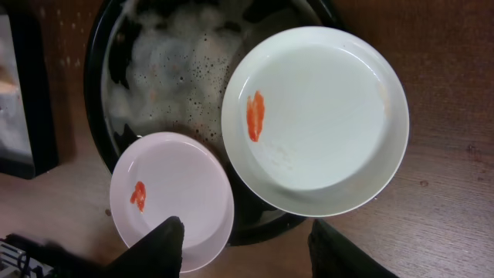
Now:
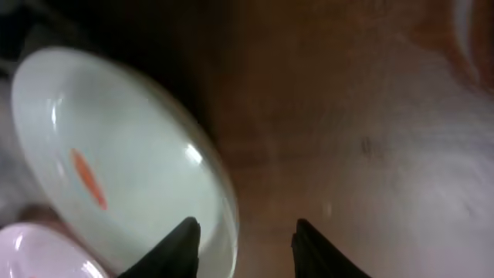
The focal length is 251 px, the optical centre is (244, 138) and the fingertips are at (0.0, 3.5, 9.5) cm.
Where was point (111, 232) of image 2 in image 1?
[250, 160]
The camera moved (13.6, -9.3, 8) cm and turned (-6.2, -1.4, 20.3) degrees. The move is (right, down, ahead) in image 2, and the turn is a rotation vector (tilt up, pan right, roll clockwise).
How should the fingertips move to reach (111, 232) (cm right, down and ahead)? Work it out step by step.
Match in image 1: (250, 160)
Lens distortion: small
Corrected for the turn = (250, 160) rotated by (6.2, 1.4, -20.3) degrees = (258, 129)
Parallax in x = 258 - 111 = 147 px
Pixels from centre = 258 - 244 = 14 px
Depth = (focal length · move right - pixels from centre · move ahead) / parallax = (251 · 13.6 - 14 · 8) / 147 = (3413.6 - 112) / 147 = 3301.6 / 147 = 22.5 cm
Right of the camera ≈ -12.1 cm
Down from the camera ≈ 8.5 cm
Offset = (right, down, depth) - fingertips = (-12.1, 8.5, 22.5) - (0.0, 3.5, 9.5) = (-12.1, 5.0, 13.0) cm
Would the fingertips close on that exact spot? no
